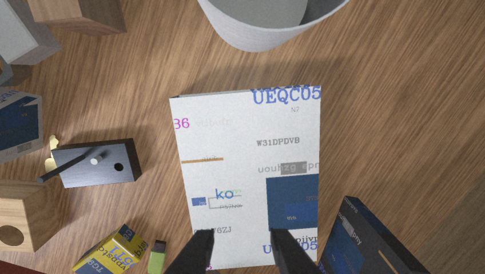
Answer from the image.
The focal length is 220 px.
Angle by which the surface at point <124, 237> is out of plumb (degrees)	0°
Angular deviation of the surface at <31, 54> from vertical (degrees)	0°
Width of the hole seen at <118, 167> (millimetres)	9 millimeters
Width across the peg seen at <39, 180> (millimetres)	5 millimeters
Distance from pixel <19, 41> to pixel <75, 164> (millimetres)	101 millimeters
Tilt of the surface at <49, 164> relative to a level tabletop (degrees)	0°
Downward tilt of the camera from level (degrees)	73°
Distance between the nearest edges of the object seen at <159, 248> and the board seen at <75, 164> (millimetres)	81 millimeters
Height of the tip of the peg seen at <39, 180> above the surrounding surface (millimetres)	45 millimeters
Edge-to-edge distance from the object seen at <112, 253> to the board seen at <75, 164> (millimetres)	57 millimeters
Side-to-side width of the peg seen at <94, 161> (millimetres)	6 millimeters
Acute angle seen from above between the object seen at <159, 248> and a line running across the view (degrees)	75°
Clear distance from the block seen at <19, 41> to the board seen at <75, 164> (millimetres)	75 millimeters
